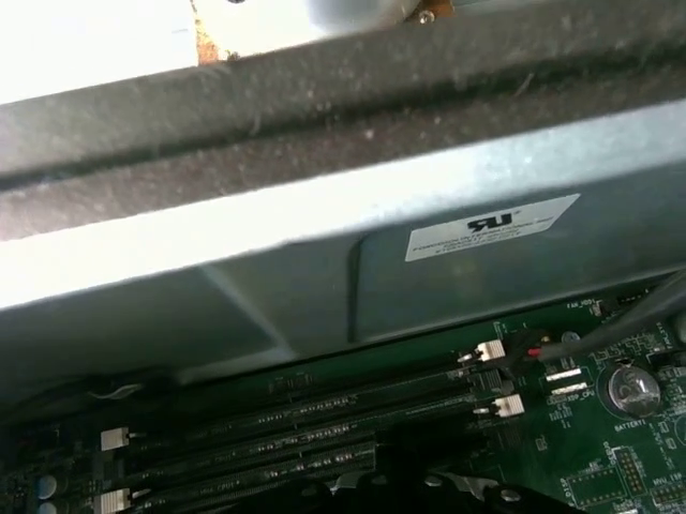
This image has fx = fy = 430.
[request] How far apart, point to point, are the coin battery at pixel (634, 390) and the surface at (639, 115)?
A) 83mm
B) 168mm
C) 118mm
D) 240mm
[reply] B
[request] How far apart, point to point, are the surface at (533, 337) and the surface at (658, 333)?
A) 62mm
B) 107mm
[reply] A
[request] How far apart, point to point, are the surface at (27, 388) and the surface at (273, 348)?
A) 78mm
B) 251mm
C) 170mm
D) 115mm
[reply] A
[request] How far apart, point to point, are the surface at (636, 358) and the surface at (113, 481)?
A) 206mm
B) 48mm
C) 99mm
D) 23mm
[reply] A
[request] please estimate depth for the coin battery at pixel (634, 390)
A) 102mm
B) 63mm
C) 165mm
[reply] C
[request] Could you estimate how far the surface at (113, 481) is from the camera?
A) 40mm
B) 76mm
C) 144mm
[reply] C
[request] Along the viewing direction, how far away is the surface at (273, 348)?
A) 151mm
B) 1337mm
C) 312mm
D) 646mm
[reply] A
